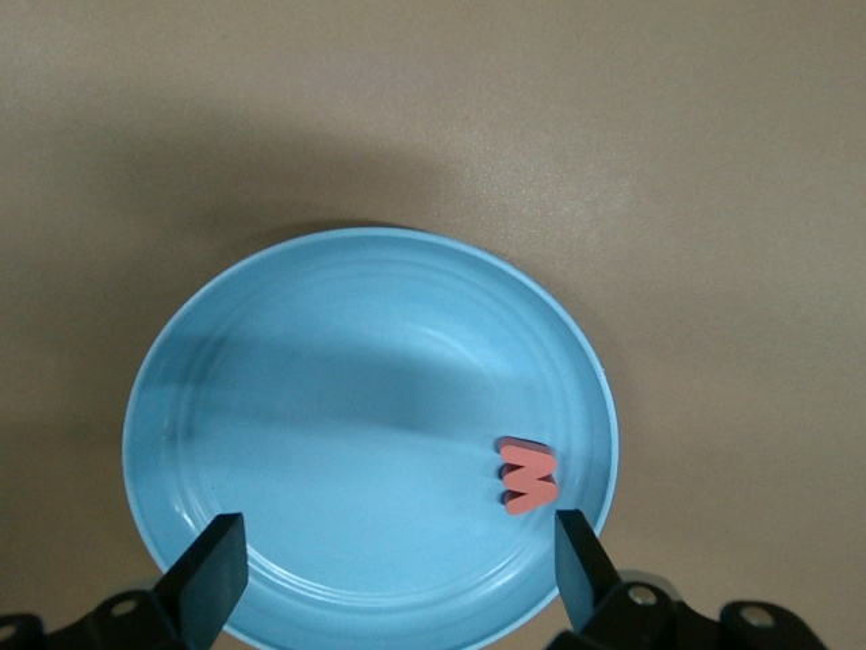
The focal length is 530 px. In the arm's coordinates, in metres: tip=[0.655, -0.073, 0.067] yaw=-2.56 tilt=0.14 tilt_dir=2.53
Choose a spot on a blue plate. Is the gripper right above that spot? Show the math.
Blue plate: pixel (272, 408)
Spot straight below the gripper: (401, 425)
Error right in the picture ≈ -0.054 m
Error up in the picture ≈ 0.010 m
Picture right, in the arm's axes = (cos(yaw), sin(yaw)) = (cos(-2.56), sin(-2.56)) = (-0.836, -0.549)
Picture up, in the arm's axes = (-sin(yaw), cos(yaw)) = (0.549, -0.836)
Move = error right · picture right + error up · picture up = -0.054 · (-0.836, -0.549) + 0.010 · (0.549, -0.836) = (0.051, 0.021) m
Goal = tip + move = (0.655, -0.073) + (0.051, 0.021) = (0.706, -0.052) m
Distance to move = √(0.051² + 0.021²) = 0.055 m
Lined up (within 0.02 m)? 0.055 ≥ 0.02, so no
